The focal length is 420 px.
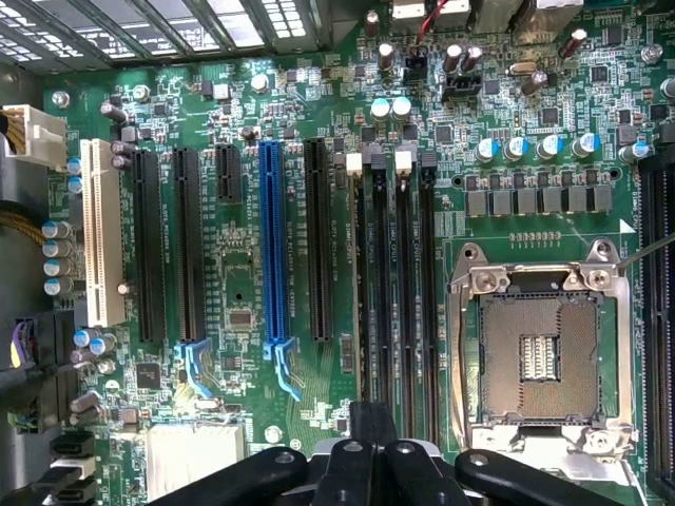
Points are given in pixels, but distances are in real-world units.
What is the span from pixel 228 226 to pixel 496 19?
0.15 m

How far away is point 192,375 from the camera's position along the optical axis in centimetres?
18.5

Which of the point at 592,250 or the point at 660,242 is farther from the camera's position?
the point at 592,250

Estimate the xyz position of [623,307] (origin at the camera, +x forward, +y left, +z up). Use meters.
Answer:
(0.179, -0.125, -0.021)

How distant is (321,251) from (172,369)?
9.4 cm

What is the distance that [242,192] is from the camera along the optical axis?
0.645 feet

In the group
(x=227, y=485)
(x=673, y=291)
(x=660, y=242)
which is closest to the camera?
(x=227, y=485)

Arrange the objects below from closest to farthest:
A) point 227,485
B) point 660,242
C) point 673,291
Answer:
1. point 227,485
2. point 660,242
3. point 673,291

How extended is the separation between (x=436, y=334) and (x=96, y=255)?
159 millimetres

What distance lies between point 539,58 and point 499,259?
3.57 inches

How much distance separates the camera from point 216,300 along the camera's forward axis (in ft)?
0.65

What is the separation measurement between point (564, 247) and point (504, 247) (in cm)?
2.6

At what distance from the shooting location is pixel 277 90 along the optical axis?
0.19 meters

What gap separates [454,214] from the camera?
0.19m

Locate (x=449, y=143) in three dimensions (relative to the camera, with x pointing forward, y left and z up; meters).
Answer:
(0.186, -0.051, 0.051)

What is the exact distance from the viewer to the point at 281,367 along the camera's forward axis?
7.22 inches

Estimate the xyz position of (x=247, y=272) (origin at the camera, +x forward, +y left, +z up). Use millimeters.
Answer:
(197, 42, -7)

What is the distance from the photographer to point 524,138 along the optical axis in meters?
0.18

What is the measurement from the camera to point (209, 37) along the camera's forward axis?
0.18 metres

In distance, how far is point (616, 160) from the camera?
0.587ft

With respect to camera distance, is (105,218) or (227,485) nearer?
(227,485)

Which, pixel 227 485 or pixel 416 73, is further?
pixel 416 73

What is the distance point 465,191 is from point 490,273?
0.125 ft
